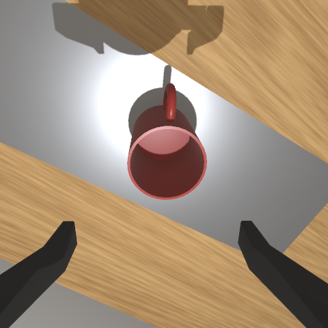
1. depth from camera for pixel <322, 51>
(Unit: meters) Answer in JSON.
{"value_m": 0.362}
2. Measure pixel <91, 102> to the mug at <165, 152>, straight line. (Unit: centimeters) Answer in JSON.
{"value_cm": 12.6}
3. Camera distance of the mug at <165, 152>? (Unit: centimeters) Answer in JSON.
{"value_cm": 40.1}
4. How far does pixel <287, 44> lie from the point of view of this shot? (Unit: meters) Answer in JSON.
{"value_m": 0.356}
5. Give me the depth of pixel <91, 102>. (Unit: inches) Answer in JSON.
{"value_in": 14.6}
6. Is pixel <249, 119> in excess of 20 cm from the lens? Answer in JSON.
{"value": true}
